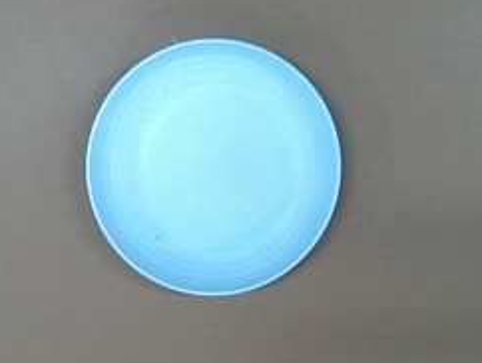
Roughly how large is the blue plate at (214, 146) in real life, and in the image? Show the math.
True size ≈ 19.8 cm
Edge pixels: (213, 38), (213, 294)
Size in the image = 294 − 38 = 256 px
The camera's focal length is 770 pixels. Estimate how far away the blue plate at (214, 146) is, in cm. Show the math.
Distance = focal length × true size / size in the image = 770 × 19.8 / 256 = 59.6 cm
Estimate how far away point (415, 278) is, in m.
0.63
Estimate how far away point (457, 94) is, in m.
0.60
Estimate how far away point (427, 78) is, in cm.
60.1
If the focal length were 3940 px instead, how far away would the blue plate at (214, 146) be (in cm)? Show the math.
Distance = focal length × true size / size in the image = 3940 × 19.8 / 256 = 304.7 cm
